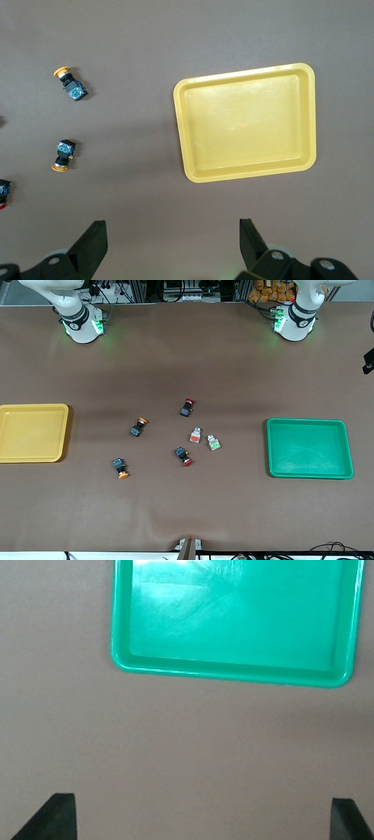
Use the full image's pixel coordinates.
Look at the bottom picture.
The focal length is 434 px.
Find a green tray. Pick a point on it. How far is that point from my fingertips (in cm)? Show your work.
Where the fingertips would meet: pixel (204, 822), depth ≈ 16.4 cm
Green tray: pixel (124, 589), depth ≈ 60.0 cm
Forward = object depth − fingertip depth = 60.0 − 16.4 = 43.6 cm
Right of the fingertips ≈ -13.8 cm
Down from the fingertips ≈ -16.0 cm
Distance = √(forward² + right² + down²) = √(43.6² + (-13.8)² + (-16.0)²) = 48.4 cm
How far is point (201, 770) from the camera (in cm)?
64.7
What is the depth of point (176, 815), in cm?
65.8
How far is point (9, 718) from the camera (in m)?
0.642
